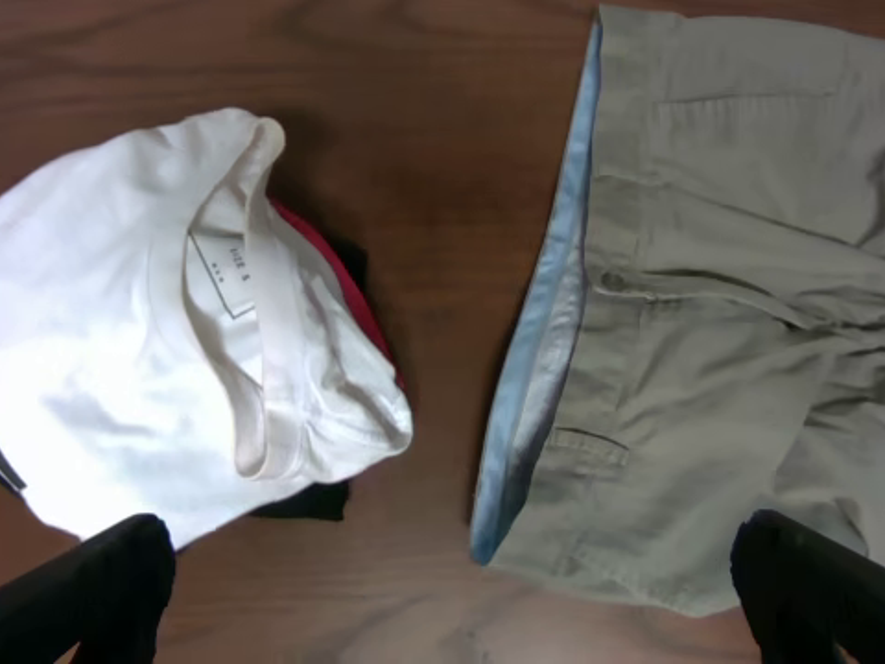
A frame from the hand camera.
> Pushing it away from the image centre, which direction does the white garment at (166, 406) go: left or right?
left
> If the white garment at (166, 406) swapped spots with whatever lies at the centre of the frame, would the white garment at (166, 406) head left or right?
right
